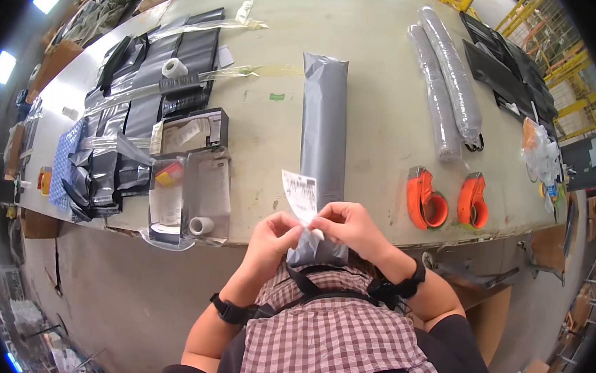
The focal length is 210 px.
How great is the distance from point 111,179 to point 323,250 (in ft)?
2.269

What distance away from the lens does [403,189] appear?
0.509 meters

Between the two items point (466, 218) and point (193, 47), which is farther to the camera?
point (193, 47)

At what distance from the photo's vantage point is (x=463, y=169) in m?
0.514

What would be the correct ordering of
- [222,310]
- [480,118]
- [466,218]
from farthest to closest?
[466,218], [480,118], [222,310]

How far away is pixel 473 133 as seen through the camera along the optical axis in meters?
0.402

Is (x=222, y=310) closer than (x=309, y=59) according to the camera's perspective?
Yes

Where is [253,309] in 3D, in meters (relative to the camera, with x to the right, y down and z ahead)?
(-0.073, 0.202, 0.306)

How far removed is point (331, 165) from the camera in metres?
0.461

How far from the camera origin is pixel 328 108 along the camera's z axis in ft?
1.540

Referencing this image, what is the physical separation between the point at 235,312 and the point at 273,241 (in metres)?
0.134

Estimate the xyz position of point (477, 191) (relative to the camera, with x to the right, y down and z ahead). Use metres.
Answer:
(0.507, 0.006, 0.448)

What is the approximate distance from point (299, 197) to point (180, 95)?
19.33 inches

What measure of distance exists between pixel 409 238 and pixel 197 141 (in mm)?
619

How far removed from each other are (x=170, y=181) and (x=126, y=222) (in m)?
0.261

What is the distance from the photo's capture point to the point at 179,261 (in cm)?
133.1

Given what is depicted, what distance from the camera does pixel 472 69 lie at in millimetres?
560

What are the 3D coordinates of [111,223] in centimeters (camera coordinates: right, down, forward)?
(-64.2, 11.6, 52.0)

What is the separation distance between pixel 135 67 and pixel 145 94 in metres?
0.197

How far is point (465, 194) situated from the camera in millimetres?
468

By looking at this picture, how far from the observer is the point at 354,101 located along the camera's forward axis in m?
0.545

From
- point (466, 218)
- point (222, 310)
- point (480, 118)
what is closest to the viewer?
point (222, 310)
